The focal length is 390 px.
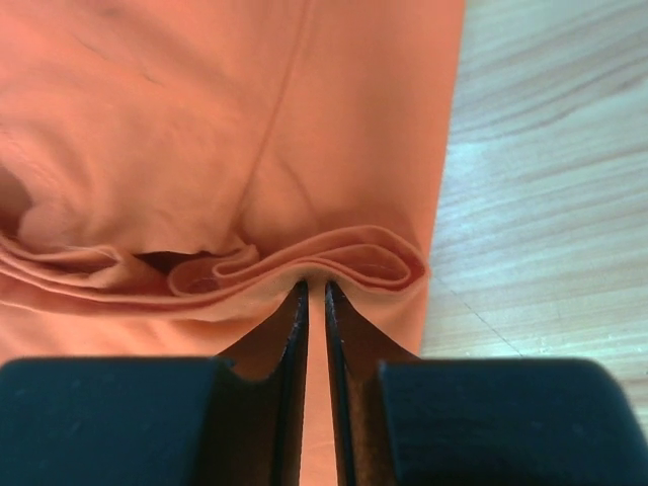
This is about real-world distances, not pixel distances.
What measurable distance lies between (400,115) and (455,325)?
89 mm

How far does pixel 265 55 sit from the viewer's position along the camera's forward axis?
0.402 ft

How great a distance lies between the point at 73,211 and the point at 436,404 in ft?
0.490

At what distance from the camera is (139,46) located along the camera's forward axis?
0.124m

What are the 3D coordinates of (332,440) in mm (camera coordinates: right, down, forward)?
(6, 99, 192)

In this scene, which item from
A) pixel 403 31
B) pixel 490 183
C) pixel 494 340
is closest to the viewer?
pixel 403 31

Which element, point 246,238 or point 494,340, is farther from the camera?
point 494,340

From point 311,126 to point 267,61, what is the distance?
2.4 centimetres

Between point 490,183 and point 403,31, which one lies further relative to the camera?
point 490,183

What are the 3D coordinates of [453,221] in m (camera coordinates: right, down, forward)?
(0.050, -0.008, 0.148)

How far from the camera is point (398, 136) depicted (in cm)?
13.1

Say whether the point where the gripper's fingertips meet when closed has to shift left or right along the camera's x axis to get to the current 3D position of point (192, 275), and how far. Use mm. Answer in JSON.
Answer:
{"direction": "left", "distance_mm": 45}

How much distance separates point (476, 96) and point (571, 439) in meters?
0.124

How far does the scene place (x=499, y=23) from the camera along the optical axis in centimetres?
12.2

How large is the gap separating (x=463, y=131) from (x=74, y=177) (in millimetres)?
138

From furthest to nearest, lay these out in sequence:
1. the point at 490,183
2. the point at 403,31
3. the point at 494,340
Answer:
1. the point at 494,340
2. the point at 490,183
3. the point at 403,31

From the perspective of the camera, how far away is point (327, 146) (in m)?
0.132

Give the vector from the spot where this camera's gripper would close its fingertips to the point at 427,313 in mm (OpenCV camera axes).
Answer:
(46, 10, 14)

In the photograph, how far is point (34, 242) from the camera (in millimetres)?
141

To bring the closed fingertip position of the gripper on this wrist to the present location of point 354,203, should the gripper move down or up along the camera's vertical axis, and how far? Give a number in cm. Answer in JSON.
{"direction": "up", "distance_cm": 3.4}

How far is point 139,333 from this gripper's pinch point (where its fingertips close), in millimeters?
84

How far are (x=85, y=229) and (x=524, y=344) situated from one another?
0.584 feet

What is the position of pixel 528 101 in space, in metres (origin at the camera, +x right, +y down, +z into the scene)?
(0.070, -0.047, 0.129)

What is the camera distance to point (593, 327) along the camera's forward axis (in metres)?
0.156

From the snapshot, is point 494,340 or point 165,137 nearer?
point 165,137

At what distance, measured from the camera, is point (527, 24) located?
4.79 inches

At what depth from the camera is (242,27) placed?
11.9 centimetres
